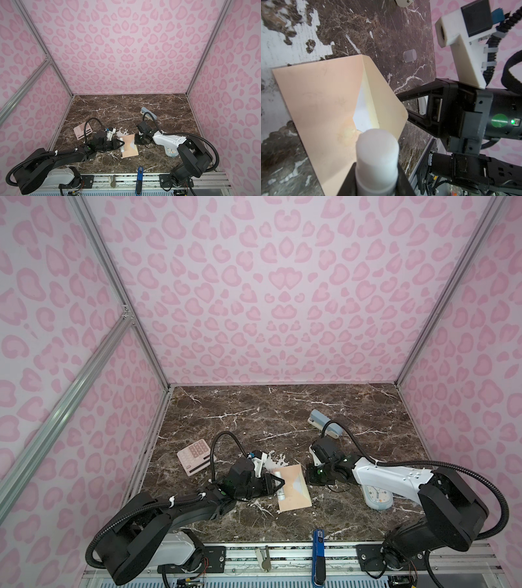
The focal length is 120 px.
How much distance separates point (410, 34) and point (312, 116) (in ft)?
1.09

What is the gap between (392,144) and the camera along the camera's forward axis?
67mm

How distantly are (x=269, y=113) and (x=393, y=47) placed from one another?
234 millimetres

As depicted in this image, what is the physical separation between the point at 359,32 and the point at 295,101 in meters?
0.13

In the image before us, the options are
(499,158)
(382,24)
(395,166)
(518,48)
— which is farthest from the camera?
(499,158)

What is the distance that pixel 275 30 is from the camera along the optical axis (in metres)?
0.09

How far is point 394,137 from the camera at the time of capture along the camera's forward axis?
0.235 feet

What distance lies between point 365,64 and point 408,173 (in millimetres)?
257

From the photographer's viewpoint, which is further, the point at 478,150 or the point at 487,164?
the point at 487,164

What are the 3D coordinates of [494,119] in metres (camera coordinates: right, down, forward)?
(0.109, 0.022, 0.150)

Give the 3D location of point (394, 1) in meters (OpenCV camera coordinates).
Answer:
(0.004, -0.202, 0.282)

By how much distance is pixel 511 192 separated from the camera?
0.30 metres

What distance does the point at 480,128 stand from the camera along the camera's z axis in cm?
13.1

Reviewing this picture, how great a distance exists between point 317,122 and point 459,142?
14.7cm

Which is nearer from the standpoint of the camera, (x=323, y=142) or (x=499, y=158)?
(x=323, y=142)

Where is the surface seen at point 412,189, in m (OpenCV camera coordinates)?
(0.011, 0.045, 0.068)

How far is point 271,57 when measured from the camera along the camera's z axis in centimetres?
9.0

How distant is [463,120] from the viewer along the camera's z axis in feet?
0.43

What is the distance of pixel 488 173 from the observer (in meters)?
0.32

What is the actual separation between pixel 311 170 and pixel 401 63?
0.25 m

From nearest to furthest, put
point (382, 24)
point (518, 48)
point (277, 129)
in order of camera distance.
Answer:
point (277, 129) < point (382, 24) < point (518, 48)

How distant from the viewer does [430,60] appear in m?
0.54

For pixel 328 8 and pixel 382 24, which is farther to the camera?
pixel 382 24
